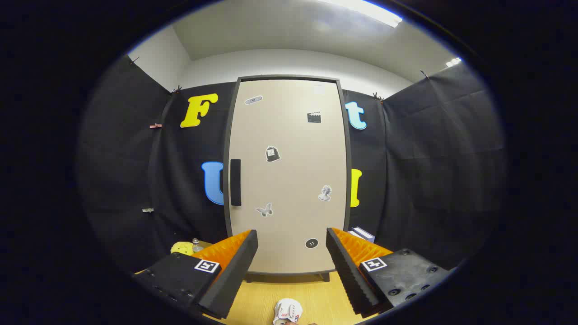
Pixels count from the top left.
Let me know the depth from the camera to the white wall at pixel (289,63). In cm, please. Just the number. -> 97
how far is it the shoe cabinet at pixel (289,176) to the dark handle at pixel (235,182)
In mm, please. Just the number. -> 158
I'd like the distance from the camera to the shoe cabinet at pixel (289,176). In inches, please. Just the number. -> 17
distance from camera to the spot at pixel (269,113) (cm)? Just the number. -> 43
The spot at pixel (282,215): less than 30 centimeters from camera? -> No.
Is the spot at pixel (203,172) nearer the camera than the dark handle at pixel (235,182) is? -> No.
